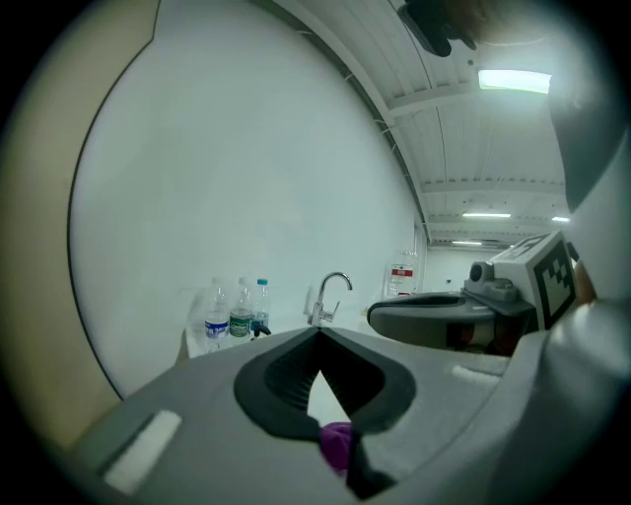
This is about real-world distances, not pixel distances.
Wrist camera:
(1) Distance between pixel (x=282, y=272) and pixel (x=420, y=222) please
Solution: The distance separating pixel (x=282, y=272) and pixel (x=420, y=222) is roughly 3.788 meters.
(2) farther from camera: pixel (x=350, y=154) or pixel (x=271, y=246)?
Solution: Out of pixel (x=350, y=154) and pixel (x=271, y=246), the one further from the camera is pixel (x=350, y=154).
(3) What distance separates pixel (x=382, y=244) from pixel (x=350, y=154)?
Solution: Pixel (x=382, y=244) and pixel (x=350, y=154) sit about 0.826 meters from each other.
(4) Of the two, pixel (x=420, y=222) and pixel (x=282, y=272), which is closest to the camera?
Solution: Of pixel (x=420, y=222) and pixel (x=282, y=272), the camera is closer to pixel (x=282, y=272).
(5) Give the depth of pixel (x=382, y=244) relative to the camera.
Solution: Pixel (x=382, y=244) is at a depth of 1.327 meters.
